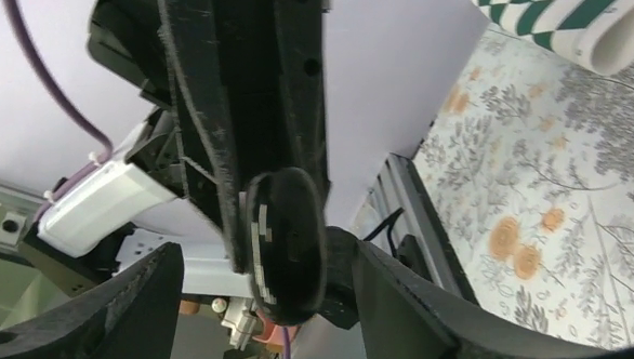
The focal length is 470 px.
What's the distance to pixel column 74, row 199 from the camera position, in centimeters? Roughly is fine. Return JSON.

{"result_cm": 41}

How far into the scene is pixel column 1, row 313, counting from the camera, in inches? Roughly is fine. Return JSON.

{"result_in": 119}

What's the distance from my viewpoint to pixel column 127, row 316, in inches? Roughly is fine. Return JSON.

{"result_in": 3}

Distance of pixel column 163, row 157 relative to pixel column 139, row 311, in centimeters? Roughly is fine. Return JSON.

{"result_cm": 26}

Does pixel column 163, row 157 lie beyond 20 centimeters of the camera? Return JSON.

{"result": true}

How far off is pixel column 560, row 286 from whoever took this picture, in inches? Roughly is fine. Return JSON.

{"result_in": 14}

